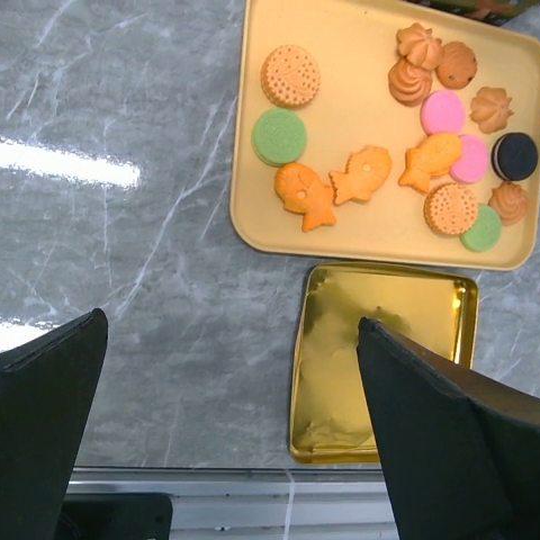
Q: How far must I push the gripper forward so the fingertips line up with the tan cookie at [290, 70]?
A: ~0.264 m
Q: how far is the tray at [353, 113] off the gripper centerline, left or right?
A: 0.093 m to the right
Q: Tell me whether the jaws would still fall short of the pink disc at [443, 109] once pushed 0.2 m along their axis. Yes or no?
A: yes
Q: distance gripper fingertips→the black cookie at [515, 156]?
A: ~0.389 m
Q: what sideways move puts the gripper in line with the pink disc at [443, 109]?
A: 0.178 m to the right
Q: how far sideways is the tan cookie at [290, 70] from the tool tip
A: 0.036 m to the right
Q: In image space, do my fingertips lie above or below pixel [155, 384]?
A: above
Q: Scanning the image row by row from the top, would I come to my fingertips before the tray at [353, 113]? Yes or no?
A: no
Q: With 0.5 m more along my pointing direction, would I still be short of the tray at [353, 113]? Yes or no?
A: no
